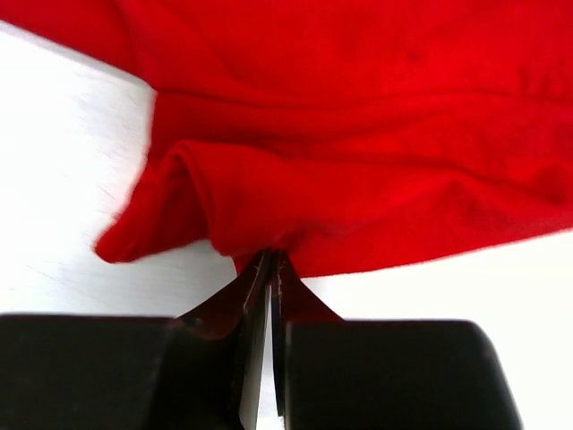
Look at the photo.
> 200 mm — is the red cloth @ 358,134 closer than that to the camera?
Yes.
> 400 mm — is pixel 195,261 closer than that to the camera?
Yes.
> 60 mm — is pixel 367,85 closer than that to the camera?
No.
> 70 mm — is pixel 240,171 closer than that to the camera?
No.
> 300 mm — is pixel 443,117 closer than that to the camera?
Yes.
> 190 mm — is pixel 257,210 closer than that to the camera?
Yes.
